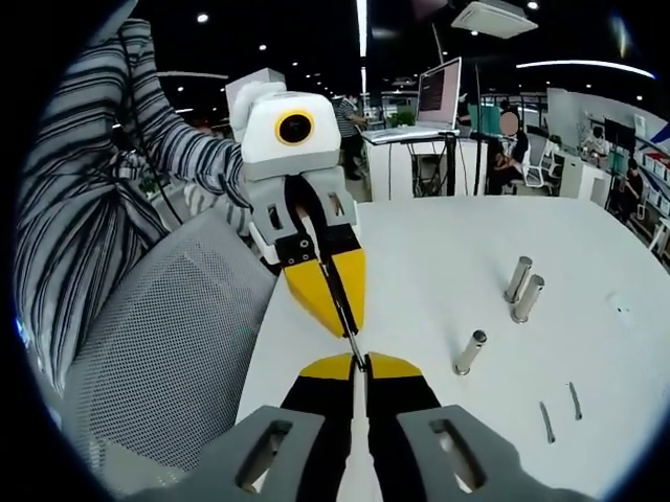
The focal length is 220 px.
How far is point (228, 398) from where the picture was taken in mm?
191

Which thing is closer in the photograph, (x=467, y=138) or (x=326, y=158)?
(x=326, y=158)

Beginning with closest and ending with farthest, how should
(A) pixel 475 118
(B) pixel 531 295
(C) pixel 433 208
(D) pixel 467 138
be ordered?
(B) pixel 531 295, (C) pixel 433 208, (A) pixel 475 118, (D) pixel 467 138

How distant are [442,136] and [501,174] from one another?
6.186 feet

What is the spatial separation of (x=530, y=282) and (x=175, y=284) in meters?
0.411

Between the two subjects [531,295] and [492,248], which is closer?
[531,295]

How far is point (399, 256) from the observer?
35.7cm

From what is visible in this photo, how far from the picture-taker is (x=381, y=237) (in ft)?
1.350

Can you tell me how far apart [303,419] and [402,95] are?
5.468m

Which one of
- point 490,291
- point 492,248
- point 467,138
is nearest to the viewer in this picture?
point 490,291

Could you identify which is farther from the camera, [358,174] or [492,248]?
[358,174]

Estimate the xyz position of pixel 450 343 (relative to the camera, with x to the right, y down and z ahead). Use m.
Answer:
(0.112, 0.097, 0.213)

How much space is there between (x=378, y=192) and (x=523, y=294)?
6.646 feet

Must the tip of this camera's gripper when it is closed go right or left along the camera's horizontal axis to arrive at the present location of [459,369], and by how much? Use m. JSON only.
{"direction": "right", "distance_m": 0.105}

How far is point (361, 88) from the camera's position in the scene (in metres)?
3.840

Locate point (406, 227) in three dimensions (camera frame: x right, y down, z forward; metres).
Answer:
(0.116, -0.058, 0.434)

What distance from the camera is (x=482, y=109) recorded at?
1.219 metres

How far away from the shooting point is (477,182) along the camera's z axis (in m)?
1.612

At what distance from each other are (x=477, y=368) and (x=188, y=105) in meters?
5.446

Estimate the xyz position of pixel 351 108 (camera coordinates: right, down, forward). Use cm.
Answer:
(3.4, -237.6, 297.7)

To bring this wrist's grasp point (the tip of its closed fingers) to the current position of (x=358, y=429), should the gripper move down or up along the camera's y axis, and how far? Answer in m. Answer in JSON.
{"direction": "down", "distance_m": 0.092}

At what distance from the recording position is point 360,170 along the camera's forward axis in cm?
360.1

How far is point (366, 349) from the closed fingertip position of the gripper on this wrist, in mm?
109

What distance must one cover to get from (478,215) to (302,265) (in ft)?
1.535

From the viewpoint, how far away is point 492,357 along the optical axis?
185 mm

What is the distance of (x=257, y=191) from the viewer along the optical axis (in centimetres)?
15.1

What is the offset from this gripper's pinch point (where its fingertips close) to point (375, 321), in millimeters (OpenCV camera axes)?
(28, 17, 132)
